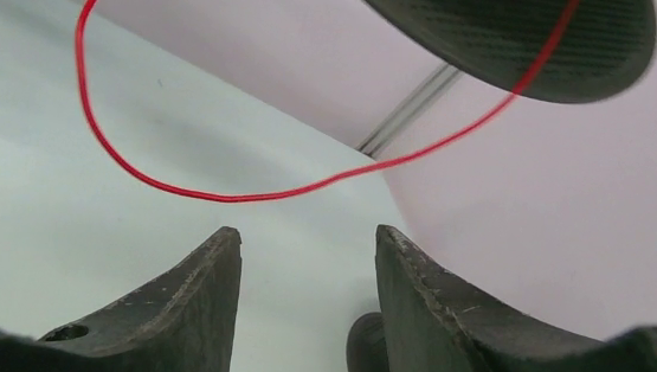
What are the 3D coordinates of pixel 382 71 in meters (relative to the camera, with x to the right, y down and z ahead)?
(0.096, -0.203, 0.906)

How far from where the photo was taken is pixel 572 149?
2.390 feet

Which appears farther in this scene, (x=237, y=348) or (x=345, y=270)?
(x=345, y=270)

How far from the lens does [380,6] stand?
0.157m

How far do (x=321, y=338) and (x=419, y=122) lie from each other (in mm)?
538

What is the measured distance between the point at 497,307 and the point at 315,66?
80.3 centimetres

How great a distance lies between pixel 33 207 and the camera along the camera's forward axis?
0.393 meters

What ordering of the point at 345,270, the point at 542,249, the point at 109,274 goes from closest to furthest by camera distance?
1. the point at 109,274
2. the point at 345,270
3. the point at 542,249

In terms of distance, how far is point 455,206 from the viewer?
837 millimetres

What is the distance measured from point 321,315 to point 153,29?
0.482m

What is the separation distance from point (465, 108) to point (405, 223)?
0.735 ft

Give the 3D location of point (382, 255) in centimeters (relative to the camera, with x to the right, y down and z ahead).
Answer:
(1.4, 1.8, 13.4)

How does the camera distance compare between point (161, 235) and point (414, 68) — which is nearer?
point (161, 235)

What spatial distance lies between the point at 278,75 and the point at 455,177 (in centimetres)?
34.1

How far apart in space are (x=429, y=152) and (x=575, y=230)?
29.5 cm

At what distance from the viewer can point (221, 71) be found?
0.819 metres

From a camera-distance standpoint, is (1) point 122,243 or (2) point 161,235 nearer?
(1) point 122,243

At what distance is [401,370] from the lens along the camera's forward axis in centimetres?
10.6

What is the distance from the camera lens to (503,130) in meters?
0.818

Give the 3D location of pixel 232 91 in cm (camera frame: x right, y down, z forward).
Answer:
(-14.5, -14.1, 75.8)

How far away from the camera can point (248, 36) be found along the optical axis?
0.785 metres

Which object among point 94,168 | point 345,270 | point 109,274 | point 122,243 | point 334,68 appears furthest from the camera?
point 334,68

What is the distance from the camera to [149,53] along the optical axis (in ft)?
2.181
